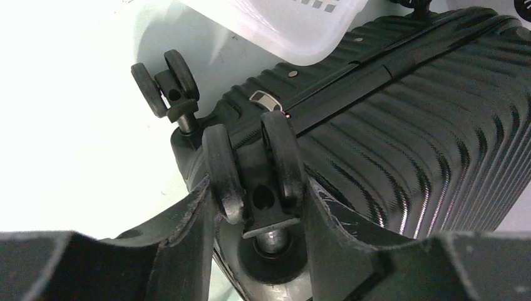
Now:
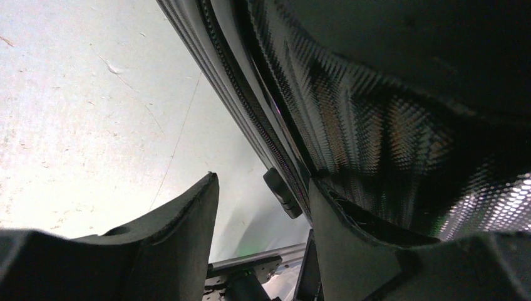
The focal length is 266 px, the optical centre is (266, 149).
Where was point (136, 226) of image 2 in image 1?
on the gripper
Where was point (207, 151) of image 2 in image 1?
hidden
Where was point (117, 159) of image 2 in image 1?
hidden
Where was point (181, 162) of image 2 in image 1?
hidden
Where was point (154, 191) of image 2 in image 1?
hidden
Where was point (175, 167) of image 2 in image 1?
hidden
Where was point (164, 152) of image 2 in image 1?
hidden
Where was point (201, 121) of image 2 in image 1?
hidden
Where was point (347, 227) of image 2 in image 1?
on the gripper
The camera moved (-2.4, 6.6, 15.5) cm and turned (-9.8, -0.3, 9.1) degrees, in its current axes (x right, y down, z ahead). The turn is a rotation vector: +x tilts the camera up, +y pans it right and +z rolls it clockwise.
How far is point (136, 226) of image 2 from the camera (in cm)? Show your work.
Match in image 1: it moves with the camera, so can't triangulate
Depth by eye ~ 8.0 cm
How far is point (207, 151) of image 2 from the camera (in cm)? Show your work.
Match in image 1: hidden, so can't triangulate
Depth by eye ~ 28.1 cm
